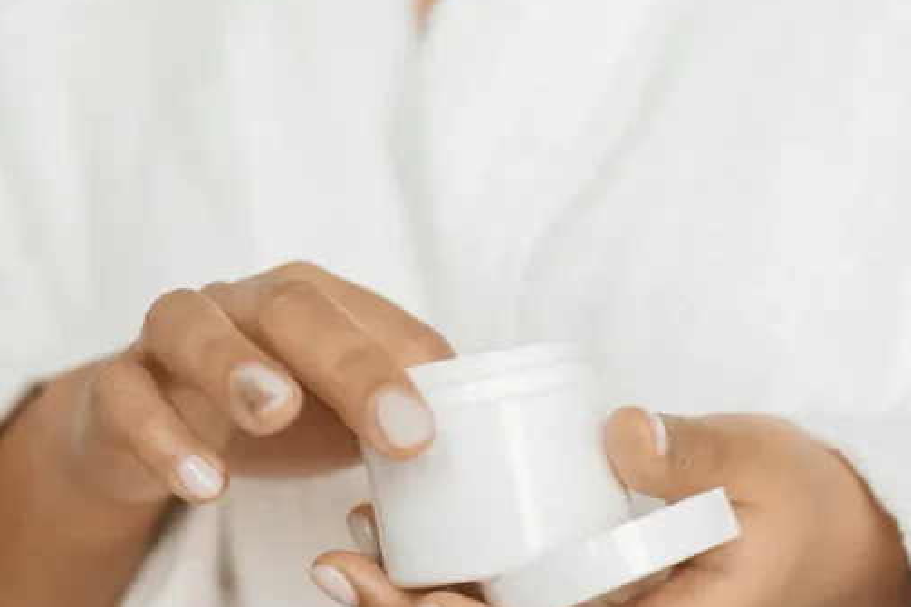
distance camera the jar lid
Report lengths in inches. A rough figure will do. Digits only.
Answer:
22
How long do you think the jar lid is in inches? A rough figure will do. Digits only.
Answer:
3
